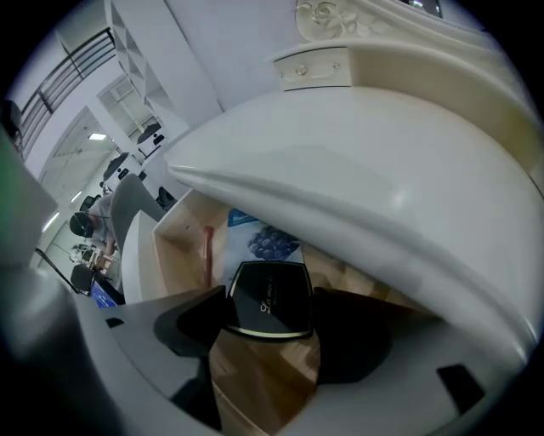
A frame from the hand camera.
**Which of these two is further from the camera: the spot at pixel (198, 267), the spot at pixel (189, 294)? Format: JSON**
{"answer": "spot at pixel (198, 267)"}

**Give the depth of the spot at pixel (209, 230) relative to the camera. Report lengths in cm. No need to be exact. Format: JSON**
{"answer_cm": 23}

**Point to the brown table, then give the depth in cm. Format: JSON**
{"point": null, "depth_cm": null}

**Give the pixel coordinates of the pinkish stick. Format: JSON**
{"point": [208, 251]}

